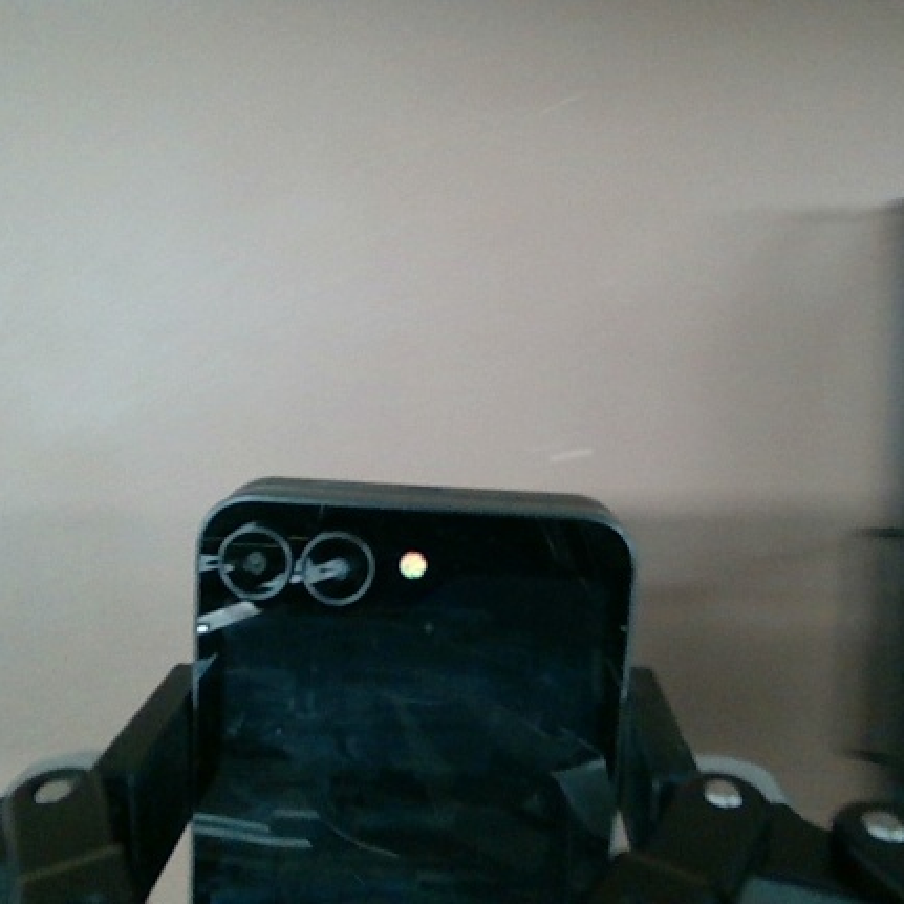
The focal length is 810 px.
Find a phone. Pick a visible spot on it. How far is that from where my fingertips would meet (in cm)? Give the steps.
Where the fingertips would meet: at (419, 699), depth ≈ 16.4 cm
Phone: at (414, 647), depth ≈ 13.2 cm
Forward = object depth - fingertip depth = 13.2 - 16.4 = -3.2 cm
Right of the fingertips ≈ 0.1 cm
Down from the fingertips ≈ -2.0 cm
Total distance = √(forward² + right² + down²) = √((-3.2)² + 0.1² + (-2.0)²) = 3.8 cm
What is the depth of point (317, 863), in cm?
13.4
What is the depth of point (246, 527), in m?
0.130
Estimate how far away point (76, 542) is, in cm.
30.4
